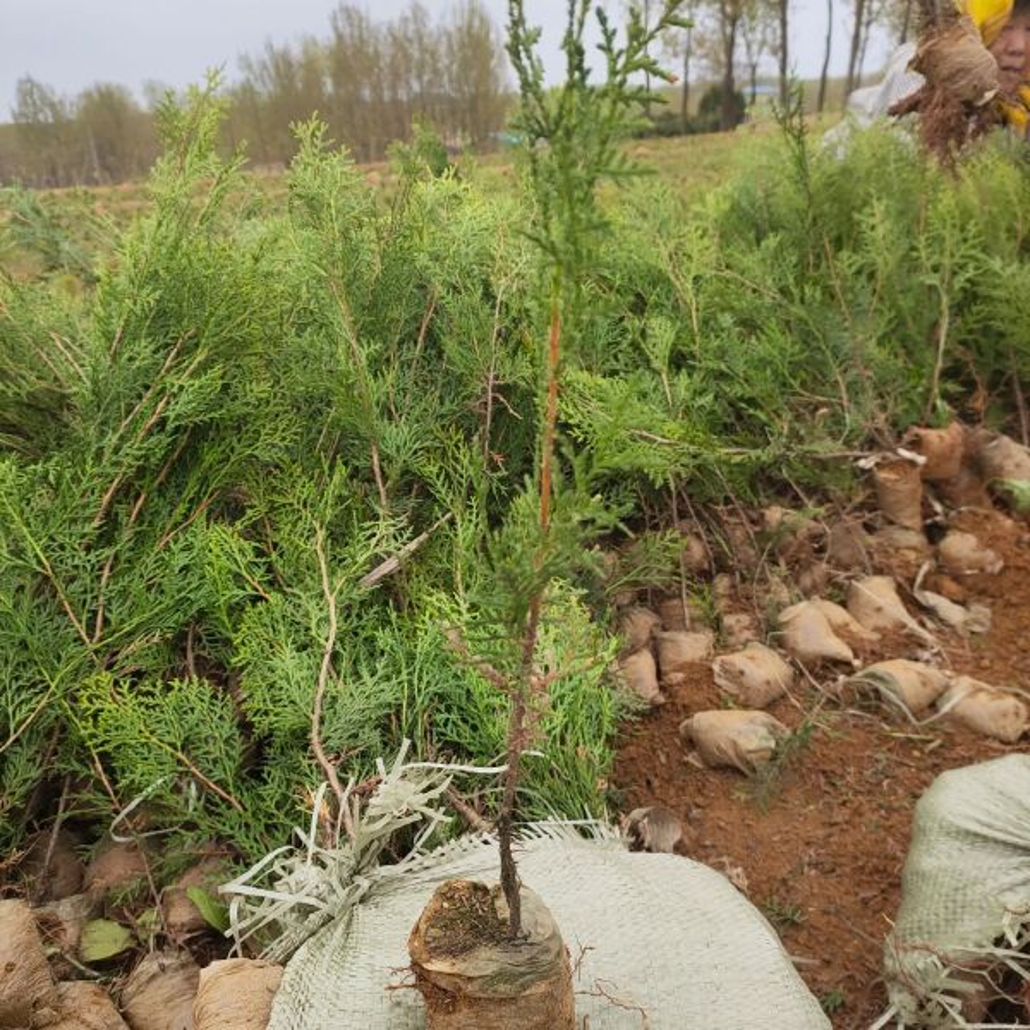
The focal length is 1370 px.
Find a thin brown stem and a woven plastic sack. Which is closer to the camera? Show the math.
Thin brown stem: pixel (529, 644), depth ~ 94.2 cm
Woven plastic sack: pixel (605, 929), depth ~ 112.3 cm
Compare the depths: 94.2 < 112.3
Closer: thin brown stem
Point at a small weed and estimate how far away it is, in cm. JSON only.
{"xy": [780, 764], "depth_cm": 141.2}
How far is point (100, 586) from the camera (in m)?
1.283
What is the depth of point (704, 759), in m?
1.432
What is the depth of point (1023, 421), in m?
1.927
